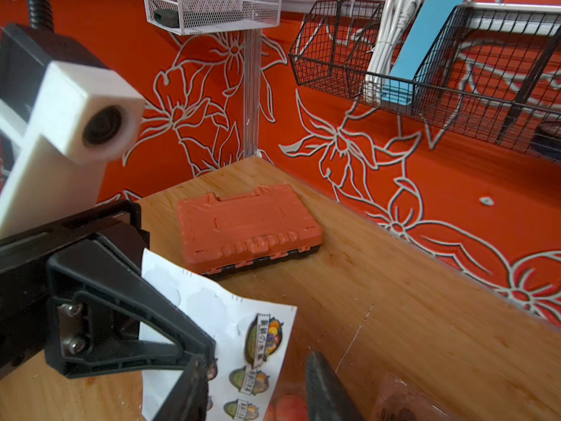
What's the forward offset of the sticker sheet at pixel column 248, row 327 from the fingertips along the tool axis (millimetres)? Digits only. 26
